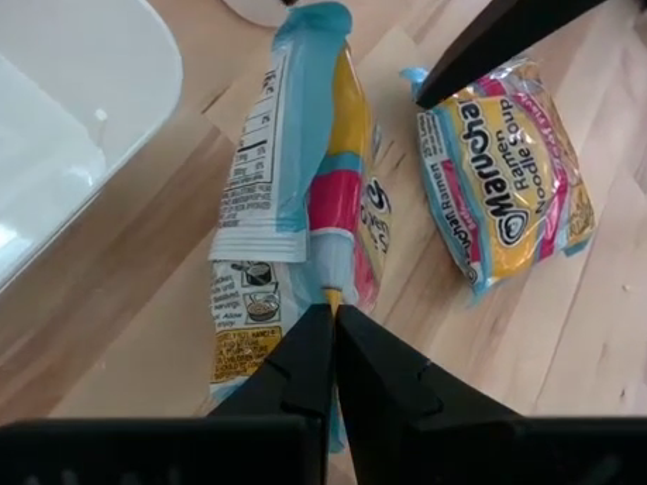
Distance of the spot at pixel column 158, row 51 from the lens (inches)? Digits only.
4.7
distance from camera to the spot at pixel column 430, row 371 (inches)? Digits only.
2.9
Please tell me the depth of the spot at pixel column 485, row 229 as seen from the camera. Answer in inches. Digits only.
10.0
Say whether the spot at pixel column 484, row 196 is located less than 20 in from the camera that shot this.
yes
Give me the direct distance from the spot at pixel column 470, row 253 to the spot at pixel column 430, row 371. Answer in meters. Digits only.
0.194
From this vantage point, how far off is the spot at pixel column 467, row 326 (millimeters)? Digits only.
270
